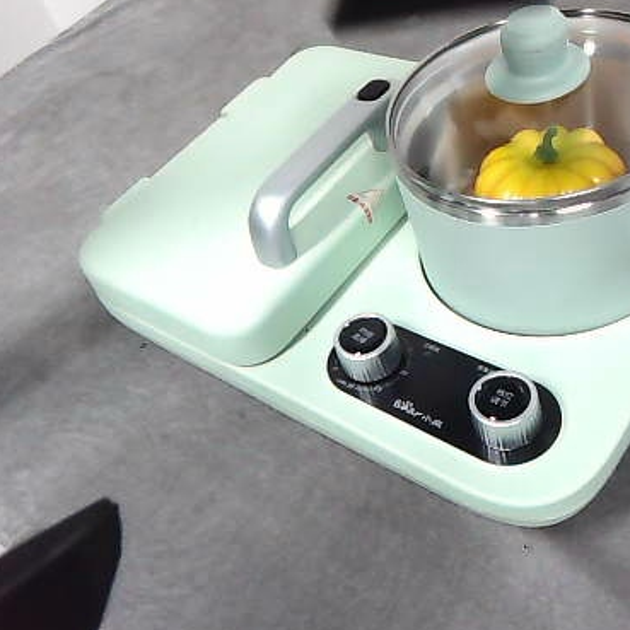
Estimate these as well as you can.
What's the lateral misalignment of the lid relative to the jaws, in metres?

Around 0.08 m right.

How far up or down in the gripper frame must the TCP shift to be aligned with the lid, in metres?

It's 0.05 m up.

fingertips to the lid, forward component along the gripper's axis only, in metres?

0.27 m more.

